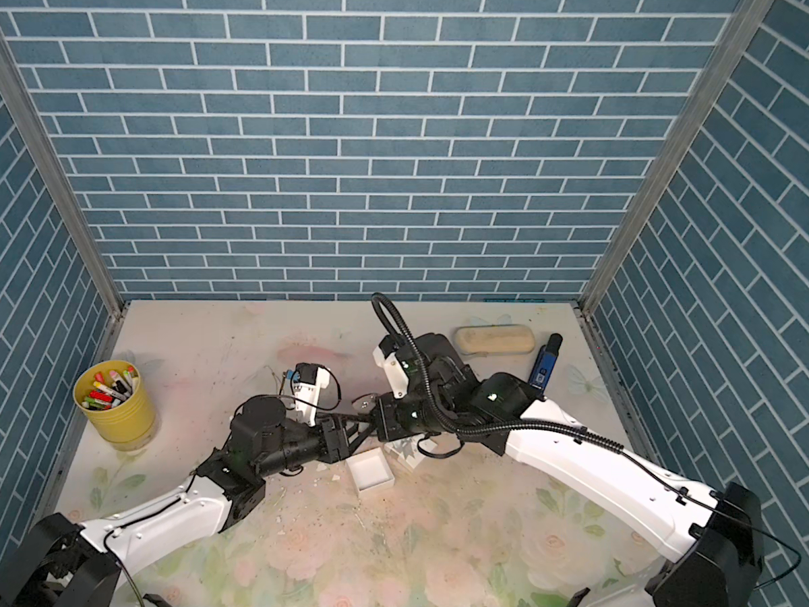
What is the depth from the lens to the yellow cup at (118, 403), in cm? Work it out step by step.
Edge pixels: (87, 362), (150, 444)
True size ≈ 19.3 cm
Size in pixels = √((150 − 87)² + (444 − 362)²) = 103 px
Focal length ≈ 500 px
Distance from the camera = focal length × true size ÷ size in pixels = 500 × 19.3 ÷ 103 = 93.7 cm
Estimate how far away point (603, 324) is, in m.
1.227
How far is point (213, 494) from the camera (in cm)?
59.7
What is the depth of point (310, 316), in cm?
122.3
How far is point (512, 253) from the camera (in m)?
1.162
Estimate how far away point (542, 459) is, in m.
0.517
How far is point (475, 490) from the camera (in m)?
0.936
